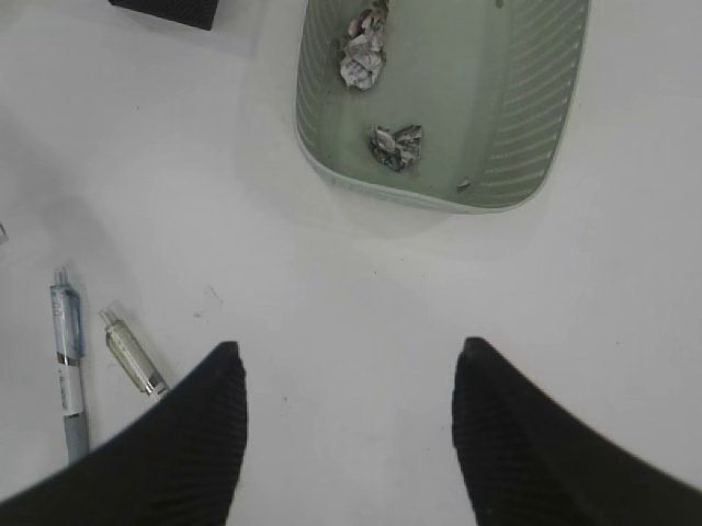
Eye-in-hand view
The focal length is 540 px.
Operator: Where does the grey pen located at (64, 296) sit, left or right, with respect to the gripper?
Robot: Left.
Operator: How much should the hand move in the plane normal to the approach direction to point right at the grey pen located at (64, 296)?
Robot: Left by 7.1 inches / down by 4.1 inches.
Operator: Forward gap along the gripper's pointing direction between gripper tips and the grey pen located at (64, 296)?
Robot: Around 8.3 inches.
